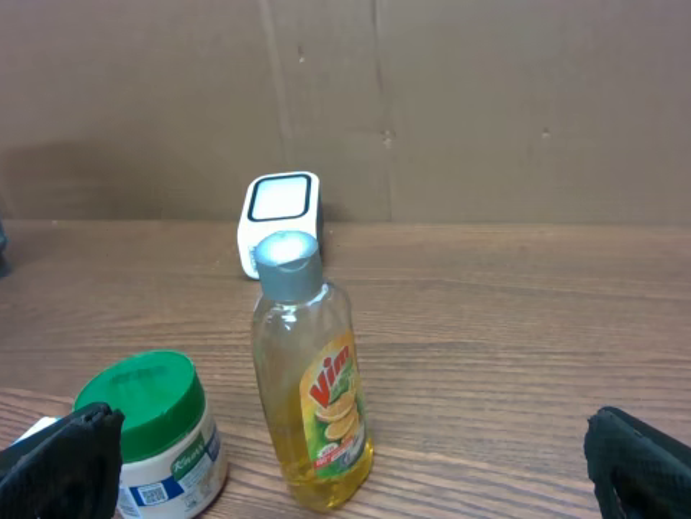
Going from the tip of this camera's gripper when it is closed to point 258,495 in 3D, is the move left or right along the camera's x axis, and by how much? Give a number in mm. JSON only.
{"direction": "left", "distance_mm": 57}

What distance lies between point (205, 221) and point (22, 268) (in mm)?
254

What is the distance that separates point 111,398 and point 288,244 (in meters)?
0.137

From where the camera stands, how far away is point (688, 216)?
52.2cm

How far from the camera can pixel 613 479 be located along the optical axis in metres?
0.084

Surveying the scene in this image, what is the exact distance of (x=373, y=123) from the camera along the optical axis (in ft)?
1.946

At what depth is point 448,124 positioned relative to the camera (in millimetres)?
563

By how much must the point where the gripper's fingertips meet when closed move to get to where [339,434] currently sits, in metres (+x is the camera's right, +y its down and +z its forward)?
(-0.007, 0.061, 0.160)

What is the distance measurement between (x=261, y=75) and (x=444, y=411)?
483mm

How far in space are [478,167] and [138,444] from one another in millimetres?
478

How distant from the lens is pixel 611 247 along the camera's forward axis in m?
0.509

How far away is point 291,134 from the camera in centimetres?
63.8

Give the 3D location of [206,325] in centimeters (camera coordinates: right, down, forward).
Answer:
(-13.8, 6.5, 47.1)

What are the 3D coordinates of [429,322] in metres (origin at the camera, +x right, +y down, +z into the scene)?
(0.078, 0.058, 0.427)

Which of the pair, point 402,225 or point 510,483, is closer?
point 510,483

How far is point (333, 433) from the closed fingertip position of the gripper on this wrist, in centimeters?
16.7

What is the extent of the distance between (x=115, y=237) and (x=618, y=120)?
0.707 metres

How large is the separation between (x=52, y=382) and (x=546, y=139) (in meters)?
0.565

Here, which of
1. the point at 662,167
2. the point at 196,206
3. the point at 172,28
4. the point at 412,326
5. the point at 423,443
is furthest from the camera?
the point at 196,206

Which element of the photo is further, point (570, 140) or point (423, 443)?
point (570, 140)

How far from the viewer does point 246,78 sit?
62.1 centimetres

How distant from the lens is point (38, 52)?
28.05 inches

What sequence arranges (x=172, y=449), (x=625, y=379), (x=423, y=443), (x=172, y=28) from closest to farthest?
(x=172, y=449) → (x=423, y=443) → (x=625, y=379) → (x=172, y=28)

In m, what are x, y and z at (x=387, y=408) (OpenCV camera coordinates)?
(0.031, 0.108, 0.338)

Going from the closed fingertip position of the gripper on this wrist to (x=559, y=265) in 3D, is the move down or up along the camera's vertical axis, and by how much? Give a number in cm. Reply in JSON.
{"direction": "up", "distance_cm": 2.8}

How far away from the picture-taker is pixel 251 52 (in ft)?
1.974

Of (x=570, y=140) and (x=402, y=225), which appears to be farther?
(x=402, y=225)
